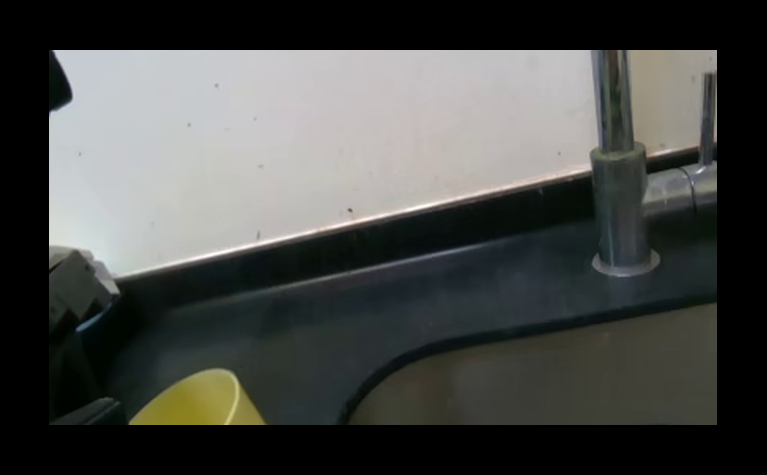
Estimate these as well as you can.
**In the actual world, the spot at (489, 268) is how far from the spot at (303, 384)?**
19.3cm.

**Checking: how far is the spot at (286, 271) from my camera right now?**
52.6cm.

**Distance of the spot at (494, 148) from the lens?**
47.6cm.

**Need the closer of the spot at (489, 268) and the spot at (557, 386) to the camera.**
The spot at (557, 386).

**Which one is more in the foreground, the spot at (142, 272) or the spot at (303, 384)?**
The spot at (303, 384).

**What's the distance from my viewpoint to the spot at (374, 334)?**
41.9cm.

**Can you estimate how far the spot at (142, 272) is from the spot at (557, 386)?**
42.6cm.

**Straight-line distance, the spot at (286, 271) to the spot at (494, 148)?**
23.7cm.

